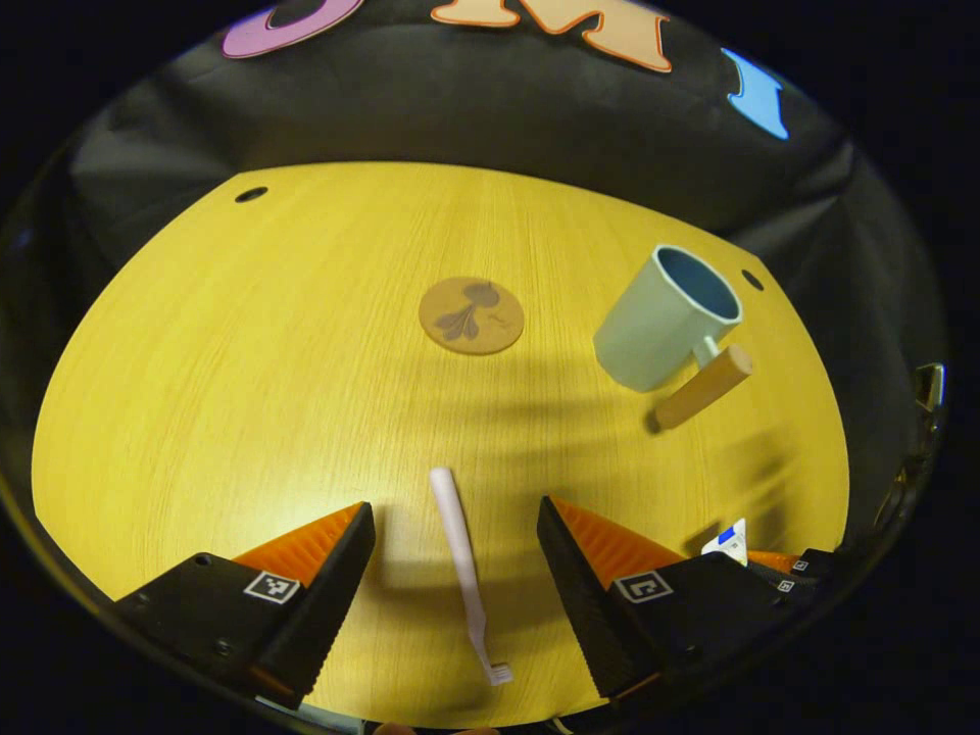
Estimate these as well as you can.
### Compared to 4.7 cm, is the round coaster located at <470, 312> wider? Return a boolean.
true

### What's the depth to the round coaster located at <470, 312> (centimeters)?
The depth is 26.8 cm.

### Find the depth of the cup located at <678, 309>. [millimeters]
158 mm, roughly.

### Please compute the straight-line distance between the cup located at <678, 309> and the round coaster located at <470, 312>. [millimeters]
approx 163 mm

